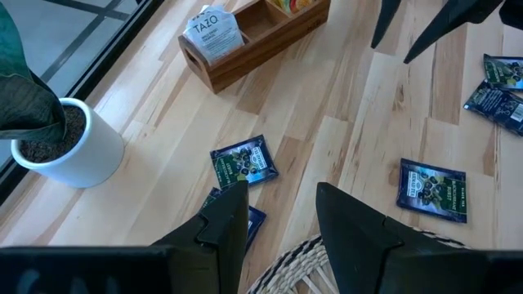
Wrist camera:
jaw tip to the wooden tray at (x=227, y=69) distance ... 32.0 centimeters.
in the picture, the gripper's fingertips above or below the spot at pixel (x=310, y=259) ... Above.
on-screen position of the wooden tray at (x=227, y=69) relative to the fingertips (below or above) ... Above.
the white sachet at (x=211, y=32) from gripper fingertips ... 32.7 centimeters.
